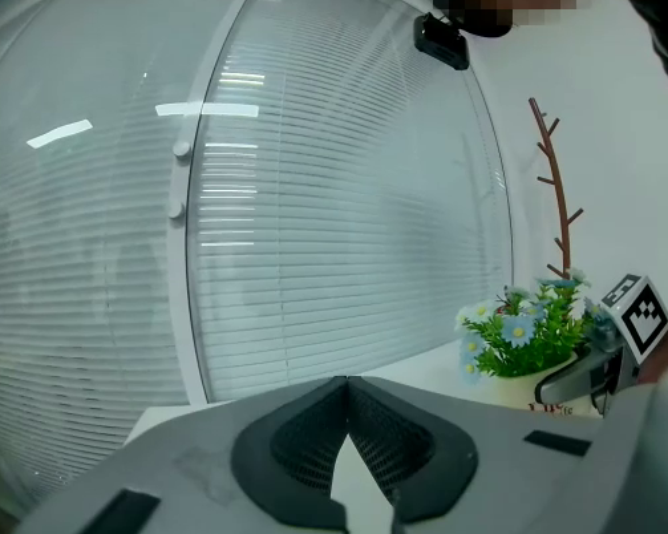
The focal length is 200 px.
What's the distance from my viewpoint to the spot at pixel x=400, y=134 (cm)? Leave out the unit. 45
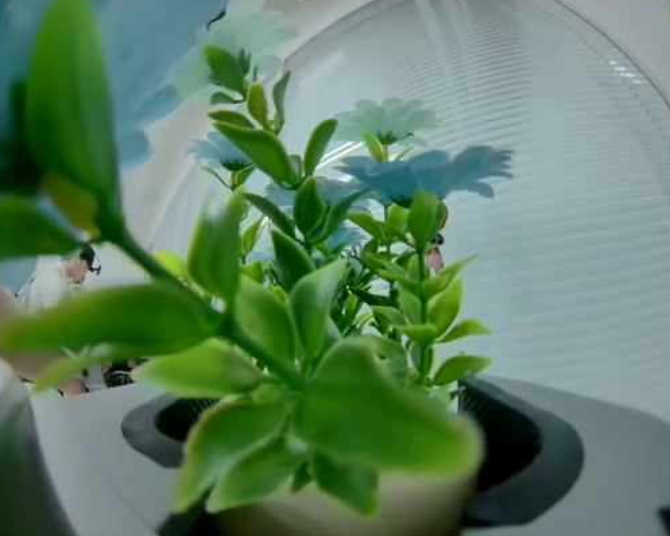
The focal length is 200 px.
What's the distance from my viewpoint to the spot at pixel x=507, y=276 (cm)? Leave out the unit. 24
